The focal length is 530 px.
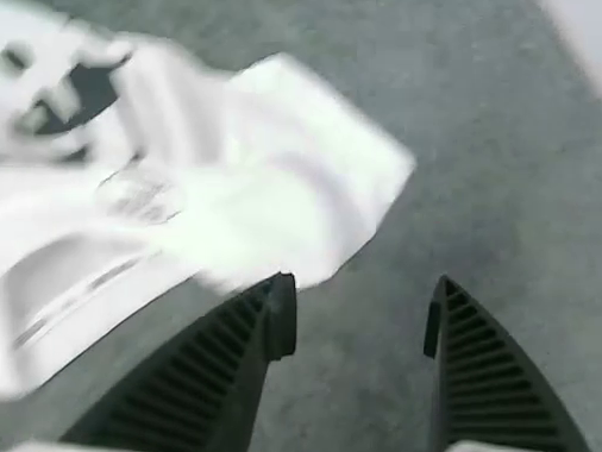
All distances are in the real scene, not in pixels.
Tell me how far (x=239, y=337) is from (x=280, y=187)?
0.612ft

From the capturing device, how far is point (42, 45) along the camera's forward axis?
25.8cm

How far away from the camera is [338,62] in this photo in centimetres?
30.3

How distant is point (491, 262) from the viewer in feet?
1.111

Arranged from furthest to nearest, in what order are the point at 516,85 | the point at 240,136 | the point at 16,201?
the point at 516,85 > the point at 240,136 > the point at 16,201

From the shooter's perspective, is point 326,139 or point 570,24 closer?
point 326,139

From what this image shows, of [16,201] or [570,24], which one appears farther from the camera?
[570,24]

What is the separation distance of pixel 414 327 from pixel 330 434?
78 mm

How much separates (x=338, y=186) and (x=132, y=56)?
127 millimetres

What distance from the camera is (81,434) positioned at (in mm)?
84

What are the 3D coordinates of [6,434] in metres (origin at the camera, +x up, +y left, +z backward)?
(-0.098, 0.139, -0.266)

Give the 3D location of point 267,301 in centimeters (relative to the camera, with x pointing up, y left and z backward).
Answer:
(-1.7, 0.8, -12.3)

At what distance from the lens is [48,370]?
26.9 cm

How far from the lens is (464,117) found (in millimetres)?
329

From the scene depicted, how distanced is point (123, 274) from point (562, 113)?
0.293 m

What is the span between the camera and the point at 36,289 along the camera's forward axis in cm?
26.5

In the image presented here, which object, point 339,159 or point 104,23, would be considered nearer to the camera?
point 104,23

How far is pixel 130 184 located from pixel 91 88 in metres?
0.050

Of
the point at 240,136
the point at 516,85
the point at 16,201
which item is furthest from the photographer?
the point at 516,85

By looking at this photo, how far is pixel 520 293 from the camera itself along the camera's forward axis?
345 millimetres

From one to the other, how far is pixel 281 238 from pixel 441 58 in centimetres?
15.0

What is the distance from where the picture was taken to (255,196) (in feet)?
0.951

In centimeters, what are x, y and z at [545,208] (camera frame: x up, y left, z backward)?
(1.1, -16.3, -35.0)
